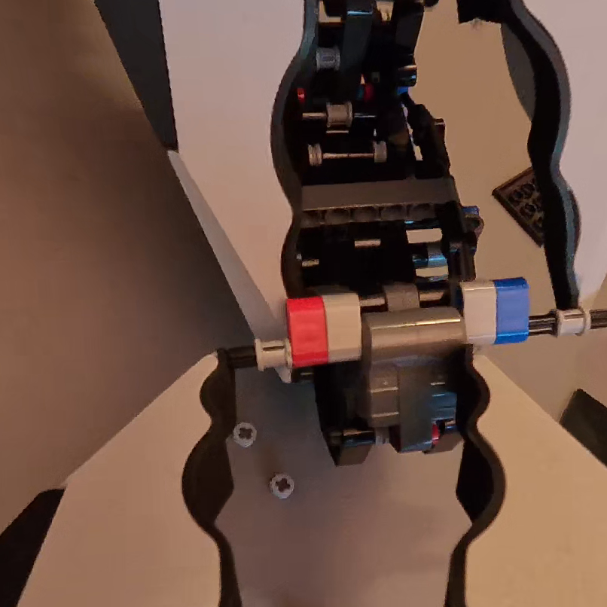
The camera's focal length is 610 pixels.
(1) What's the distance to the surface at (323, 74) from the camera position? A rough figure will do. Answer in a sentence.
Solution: The range from the camera to the surface at (323, 74) is 20 cm.
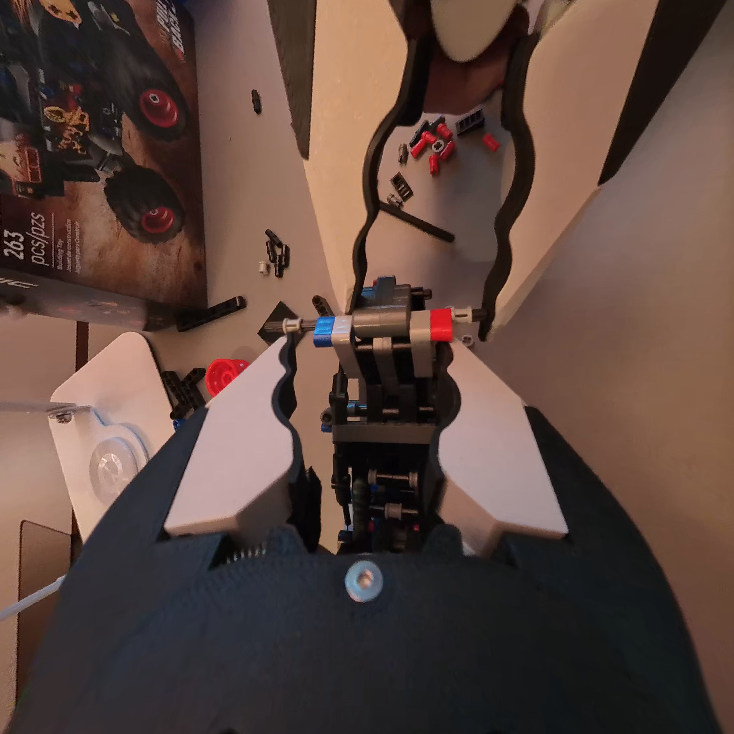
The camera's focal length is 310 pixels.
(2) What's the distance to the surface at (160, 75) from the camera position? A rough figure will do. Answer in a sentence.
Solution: The range from the camera to the surface at (160, 75) is 23 cm.
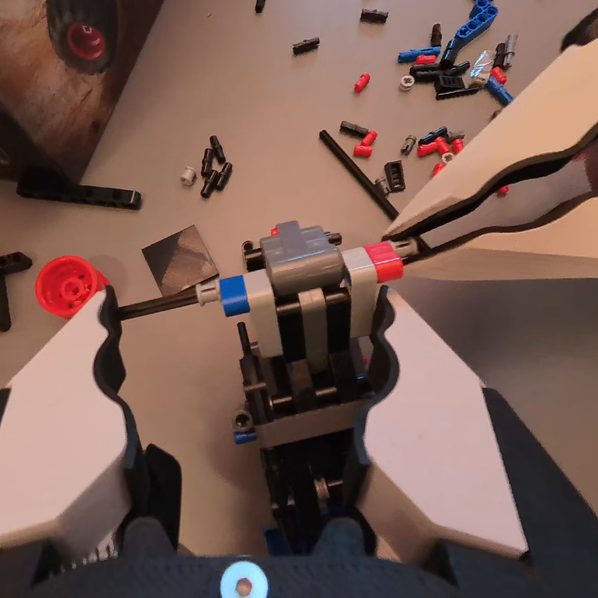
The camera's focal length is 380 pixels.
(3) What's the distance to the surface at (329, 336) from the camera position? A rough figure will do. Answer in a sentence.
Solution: The range from the camera to the surface at (329, 336) is 13 cm.
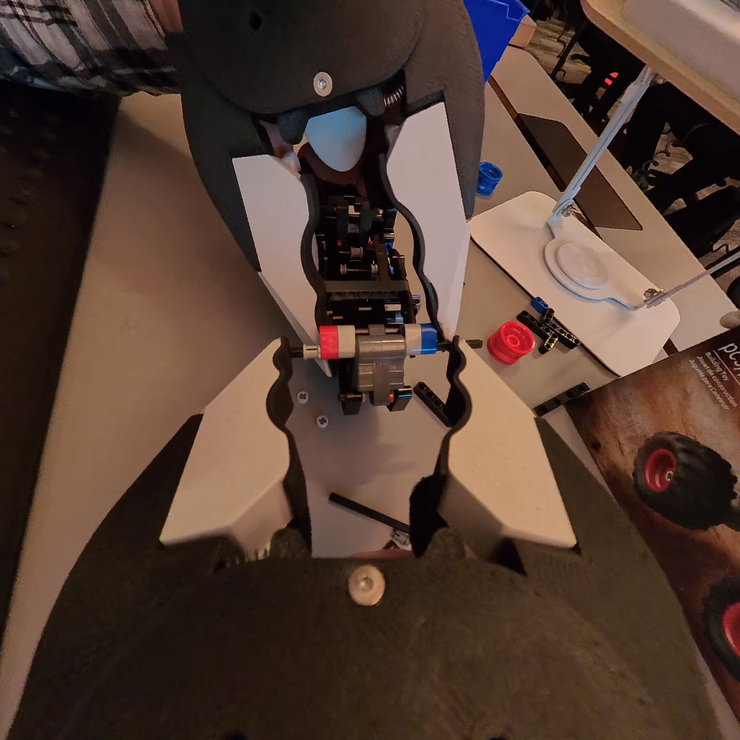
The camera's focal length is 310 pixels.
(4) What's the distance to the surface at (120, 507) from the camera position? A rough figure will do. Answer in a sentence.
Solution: The range from the camera to the surface at (120, 507) is 6 cm.
